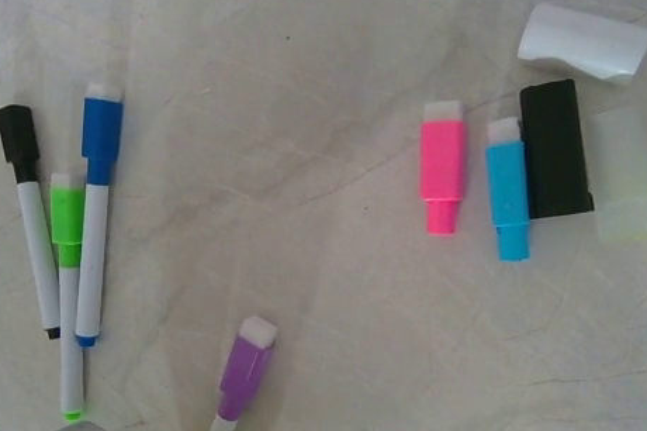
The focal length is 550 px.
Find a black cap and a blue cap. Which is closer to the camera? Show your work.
Black cap: at (16, 120), depth: about 24.9 cm
Blue cap: at (507, 171), depth: about 16.0 cm
Comparison: 16.0 < 24.9
Closer to the camera: blue cap
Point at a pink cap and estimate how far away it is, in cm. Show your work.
Pixel: (443, 142)
Edges: (443, 103), (443, 234)
Size in the image = 234 - 103 = 131 px
Real size: about 4.1 cm
Depth = focal length * real size / size in the image = 550 * 4.1 / 131 = 17.2 cm
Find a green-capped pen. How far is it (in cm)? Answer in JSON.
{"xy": [66, 197], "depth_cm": 23.7}
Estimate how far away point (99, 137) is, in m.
0.225
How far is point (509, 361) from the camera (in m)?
0.178
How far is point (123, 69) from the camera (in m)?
0.230
